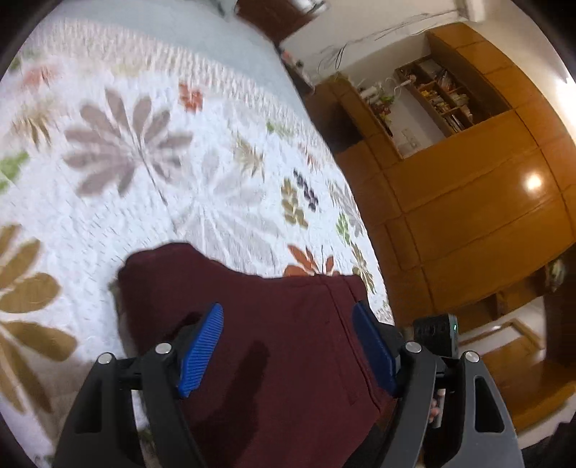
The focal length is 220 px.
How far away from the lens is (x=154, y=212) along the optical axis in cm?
17.8

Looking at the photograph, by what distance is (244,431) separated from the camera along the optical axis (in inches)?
4.66

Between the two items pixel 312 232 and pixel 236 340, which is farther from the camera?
pixel 312 232

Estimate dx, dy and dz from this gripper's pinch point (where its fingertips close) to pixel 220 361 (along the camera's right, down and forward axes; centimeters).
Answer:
(-4.9, 5.0, 1.0)

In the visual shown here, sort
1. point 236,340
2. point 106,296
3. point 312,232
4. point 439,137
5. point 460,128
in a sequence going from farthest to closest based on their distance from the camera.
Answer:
point 439,137 > point 460,128 > point 312,232 > point 236,340 > point 106,296

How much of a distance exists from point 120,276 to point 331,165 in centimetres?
63.2

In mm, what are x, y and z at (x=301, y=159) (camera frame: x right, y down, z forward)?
(33, -195, 474)

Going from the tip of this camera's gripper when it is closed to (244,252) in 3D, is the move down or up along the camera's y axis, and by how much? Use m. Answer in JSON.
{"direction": "up", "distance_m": 0.027}

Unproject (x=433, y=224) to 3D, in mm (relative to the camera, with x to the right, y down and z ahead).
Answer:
(992, -141, 1266)

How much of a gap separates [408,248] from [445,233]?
0.29 metres

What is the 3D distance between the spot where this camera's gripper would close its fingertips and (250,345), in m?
0.07

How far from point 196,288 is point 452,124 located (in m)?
2.39

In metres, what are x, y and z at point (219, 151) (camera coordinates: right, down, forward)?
(-0.094, -0.130, 0.278)

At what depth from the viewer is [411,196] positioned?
4.481ft

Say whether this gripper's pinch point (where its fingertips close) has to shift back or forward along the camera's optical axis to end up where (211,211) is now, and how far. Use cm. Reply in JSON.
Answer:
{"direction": "forward", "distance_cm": 10.3}

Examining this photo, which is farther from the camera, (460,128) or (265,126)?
(460,128)

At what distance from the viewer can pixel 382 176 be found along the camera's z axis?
4.910 feet

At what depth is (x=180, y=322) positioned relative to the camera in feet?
0.43

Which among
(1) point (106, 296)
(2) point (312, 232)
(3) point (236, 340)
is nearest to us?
(1) point (106, 296)

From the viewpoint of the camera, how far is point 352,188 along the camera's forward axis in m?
1.65

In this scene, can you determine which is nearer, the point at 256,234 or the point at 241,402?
the point at 241,402

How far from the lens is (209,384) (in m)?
0.13

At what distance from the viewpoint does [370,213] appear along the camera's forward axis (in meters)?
1.55

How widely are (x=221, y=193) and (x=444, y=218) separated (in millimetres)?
1498

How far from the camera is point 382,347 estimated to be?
0.07 metres

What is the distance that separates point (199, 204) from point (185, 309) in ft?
0.41

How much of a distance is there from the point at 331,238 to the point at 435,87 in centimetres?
247.0
